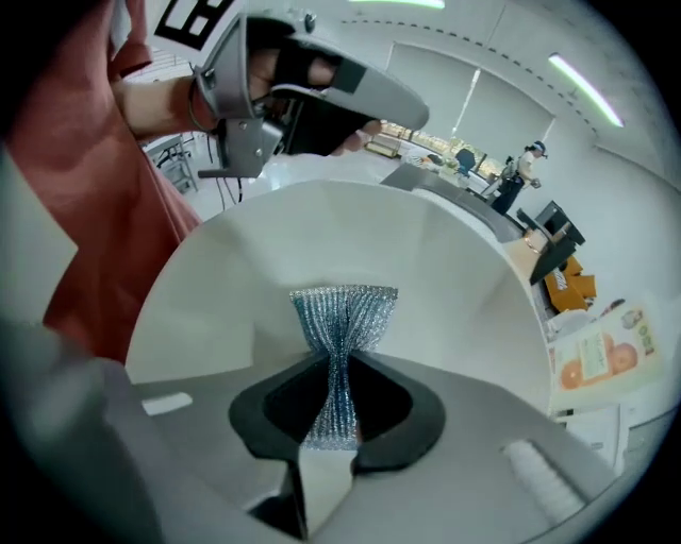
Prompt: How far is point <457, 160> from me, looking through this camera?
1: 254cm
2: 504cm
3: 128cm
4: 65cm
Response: 3

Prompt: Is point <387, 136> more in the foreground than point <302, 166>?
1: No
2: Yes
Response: 1

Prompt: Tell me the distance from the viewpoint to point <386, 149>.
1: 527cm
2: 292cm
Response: 2

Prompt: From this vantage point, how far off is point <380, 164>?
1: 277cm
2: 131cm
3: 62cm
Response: 1

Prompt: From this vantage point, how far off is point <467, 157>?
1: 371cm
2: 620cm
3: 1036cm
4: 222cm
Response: 4

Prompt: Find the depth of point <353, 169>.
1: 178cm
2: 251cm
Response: 2

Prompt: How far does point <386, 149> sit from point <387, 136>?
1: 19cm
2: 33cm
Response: 2

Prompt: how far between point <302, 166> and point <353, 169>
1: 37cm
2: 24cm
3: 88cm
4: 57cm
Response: 3

